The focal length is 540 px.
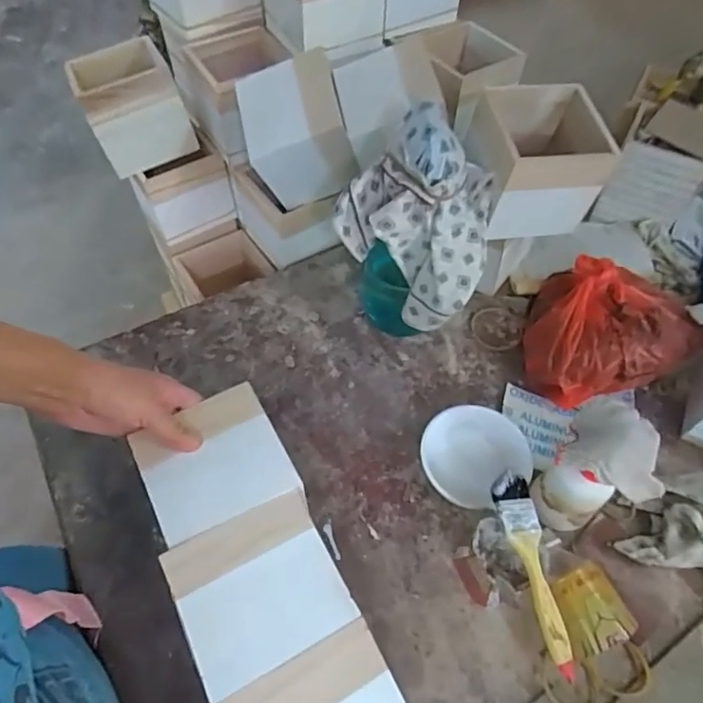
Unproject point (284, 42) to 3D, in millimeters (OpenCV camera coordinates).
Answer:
(-92, -423, 741)

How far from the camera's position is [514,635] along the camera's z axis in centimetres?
51.7

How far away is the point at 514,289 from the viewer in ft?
2.336

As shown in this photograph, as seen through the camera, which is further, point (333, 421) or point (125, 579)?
point (333, 421)

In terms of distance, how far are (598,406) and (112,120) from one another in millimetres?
644

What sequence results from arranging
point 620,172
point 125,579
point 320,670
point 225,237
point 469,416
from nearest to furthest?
point 320,670 → point 125,579 → point 469,416 → point 620,172 → point 225,237

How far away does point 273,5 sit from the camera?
27.74 inches

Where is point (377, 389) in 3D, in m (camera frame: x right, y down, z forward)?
(0.032, 0.047, 0.660)

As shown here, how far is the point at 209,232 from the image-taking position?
84.7 centimetres

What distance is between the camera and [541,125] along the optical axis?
64.2cm

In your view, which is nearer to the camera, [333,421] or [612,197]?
[333,421]

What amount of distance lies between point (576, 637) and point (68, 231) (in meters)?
2.031

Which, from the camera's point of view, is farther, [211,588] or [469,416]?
[469,416]

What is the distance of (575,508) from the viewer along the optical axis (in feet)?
1.723

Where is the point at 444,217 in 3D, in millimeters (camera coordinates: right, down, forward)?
(93, -134, 541)

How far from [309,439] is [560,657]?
0.324 m

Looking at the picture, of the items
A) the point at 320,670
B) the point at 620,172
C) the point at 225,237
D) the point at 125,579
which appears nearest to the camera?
the point at 320,670

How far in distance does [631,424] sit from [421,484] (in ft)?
0.763

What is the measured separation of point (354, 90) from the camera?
0.710 metres

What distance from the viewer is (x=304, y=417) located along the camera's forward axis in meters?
0.643

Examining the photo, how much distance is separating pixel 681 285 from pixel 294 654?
26.58 inches

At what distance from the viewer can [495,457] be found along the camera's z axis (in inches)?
23.49

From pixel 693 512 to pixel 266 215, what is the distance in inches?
23.82
